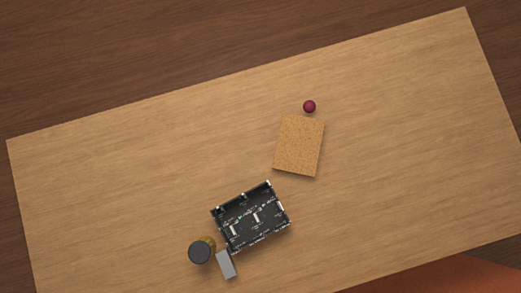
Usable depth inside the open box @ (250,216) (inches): 3.0
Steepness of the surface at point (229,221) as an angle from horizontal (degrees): 0
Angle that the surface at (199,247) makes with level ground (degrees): 1
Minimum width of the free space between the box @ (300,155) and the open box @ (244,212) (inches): 1.5
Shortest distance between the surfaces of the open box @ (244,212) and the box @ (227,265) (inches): 0.5
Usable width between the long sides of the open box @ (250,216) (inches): 5.3
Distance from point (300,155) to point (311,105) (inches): 6.4
